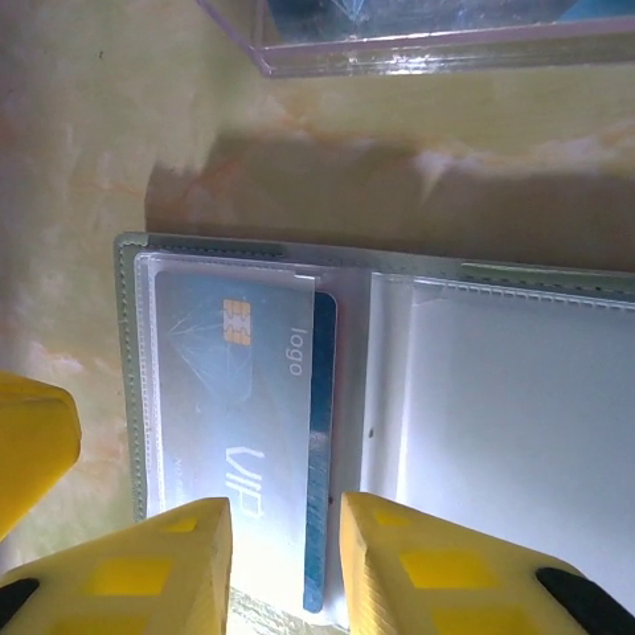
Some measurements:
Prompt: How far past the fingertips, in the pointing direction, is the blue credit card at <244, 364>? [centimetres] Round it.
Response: 4cm

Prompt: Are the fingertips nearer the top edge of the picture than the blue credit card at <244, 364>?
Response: no

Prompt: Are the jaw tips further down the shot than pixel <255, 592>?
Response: no

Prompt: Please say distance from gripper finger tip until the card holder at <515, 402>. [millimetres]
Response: 49mm

